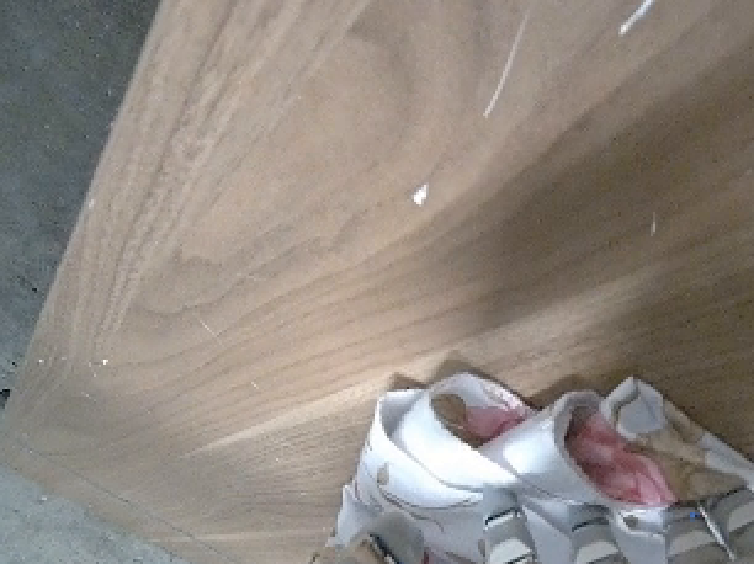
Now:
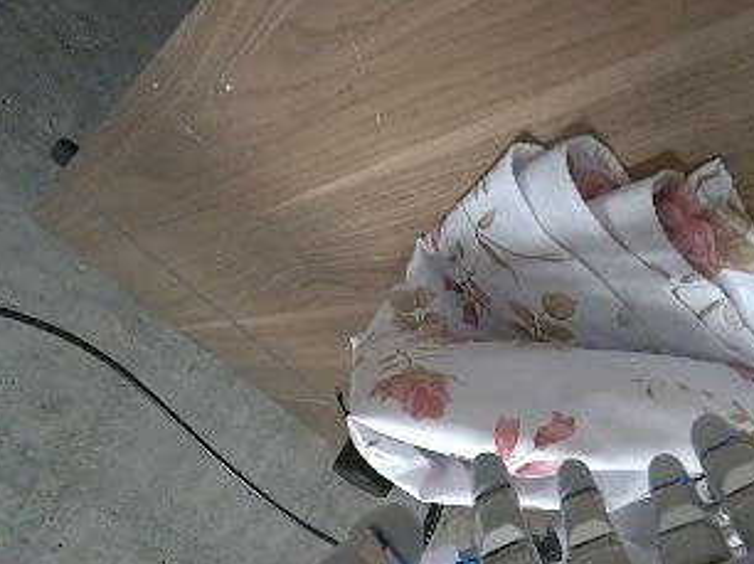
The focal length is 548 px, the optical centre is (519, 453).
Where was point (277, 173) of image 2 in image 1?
[179, 427]
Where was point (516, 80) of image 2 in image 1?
[380, 349]
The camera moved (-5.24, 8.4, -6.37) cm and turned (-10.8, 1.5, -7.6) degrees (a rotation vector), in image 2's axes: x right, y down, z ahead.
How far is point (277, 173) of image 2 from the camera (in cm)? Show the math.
In image 1: (179, 427)
Lens distortion: small, but non-square pixels can throw off triangulation
Depth ≈ 44.2 cm
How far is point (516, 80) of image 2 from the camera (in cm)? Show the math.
In image 1: (380, 349)
Lens distortion: small, but non-square pixels can throw off triangulation
Depth ≈ 27.4 cm
